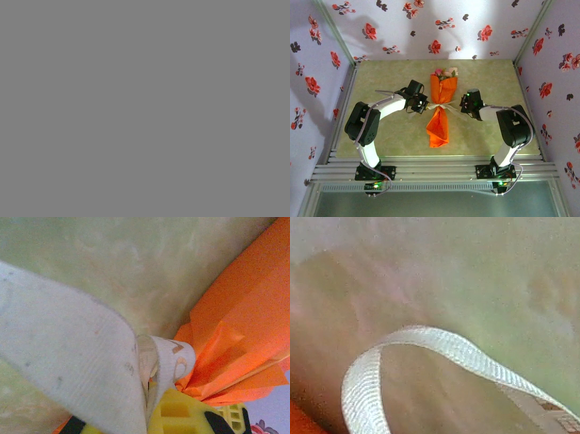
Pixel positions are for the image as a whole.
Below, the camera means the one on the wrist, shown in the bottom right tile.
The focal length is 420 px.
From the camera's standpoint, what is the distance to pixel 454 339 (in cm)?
9.5

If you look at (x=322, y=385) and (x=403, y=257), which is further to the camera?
(x=322, y=385)

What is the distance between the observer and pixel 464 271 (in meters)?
0.081

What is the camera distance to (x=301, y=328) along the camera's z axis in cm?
15.7

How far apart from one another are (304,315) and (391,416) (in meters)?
0.050

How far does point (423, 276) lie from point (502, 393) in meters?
0.033

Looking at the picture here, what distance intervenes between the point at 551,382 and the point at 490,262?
0.028 meters

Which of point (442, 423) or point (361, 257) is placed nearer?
point (361, 257)

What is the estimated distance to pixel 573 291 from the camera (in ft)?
0.224

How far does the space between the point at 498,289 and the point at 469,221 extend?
1.4 cm

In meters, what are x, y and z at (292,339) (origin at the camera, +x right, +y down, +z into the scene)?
(-0.061, 0.006, 0.172)

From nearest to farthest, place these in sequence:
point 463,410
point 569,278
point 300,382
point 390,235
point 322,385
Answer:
point 569,278
point 390,235
point 463,410
point 322,385
point 300,382

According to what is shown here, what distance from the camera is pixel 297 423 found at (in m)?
0.181

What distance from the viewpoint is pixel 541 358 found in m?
0.083

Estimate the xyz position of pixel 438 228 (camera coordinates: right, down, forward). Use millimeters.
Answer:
(1, -18, 78)

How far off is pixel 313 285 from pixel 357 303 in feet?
0.065

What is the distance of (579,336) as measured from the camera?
0.073m

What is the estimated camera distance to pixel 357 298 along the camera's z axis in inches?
4.51

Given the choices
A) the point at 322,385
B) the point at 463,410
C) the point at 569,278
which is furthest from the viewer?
the point at 322,385

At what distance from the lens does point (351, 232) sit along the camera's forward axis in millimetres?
97

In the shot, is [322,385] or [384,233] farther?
[322,385]

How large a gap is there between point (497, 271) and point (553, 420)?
38 millimetres

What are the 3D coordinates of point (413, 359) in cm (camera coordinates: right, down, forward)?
(-0.6, 1.0, 11.7)
